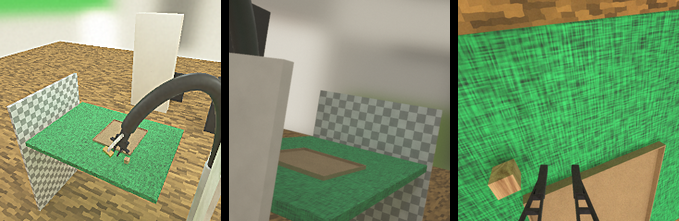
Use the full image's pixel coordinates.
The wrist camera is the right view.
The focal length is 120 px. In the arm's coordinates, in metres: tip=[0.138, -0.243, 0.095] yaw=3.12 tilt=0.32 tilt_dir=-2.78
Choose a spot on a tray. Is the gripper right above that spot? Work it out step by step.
Tray: pixel (608, 189)
Going straight down, the gripper lands at: (548, 139)
Offset right in the picture ~ 0.107 m
Offset up in the picture ~ -0.121 m
Picture right, in the arm's axes = (cos(yaw), sin(yaw)) = (cos(3.12), sin(3.12)) = (-1.000, 0.022)
Picture up, in the arm's axes = (-sin(yaw), cos(yaw)) = (-0.022, -1.000)
Move = offset right * picture right + offset up * picture up = 0.107 * (-1.000, 0.022) + (-0.121) * (-0.022, -1.000) = (-0.104, 0.123) m
Goal = tip + move = (0.138, -0.243) + (-0.104, 0.123) = (0.034, -0.120) m
Length of the move = sqrt((-0.104)**2 + 0.123**2) = 0.161 m
Lined up (within 0.02 m)? 0.161 >= 0.02, so no
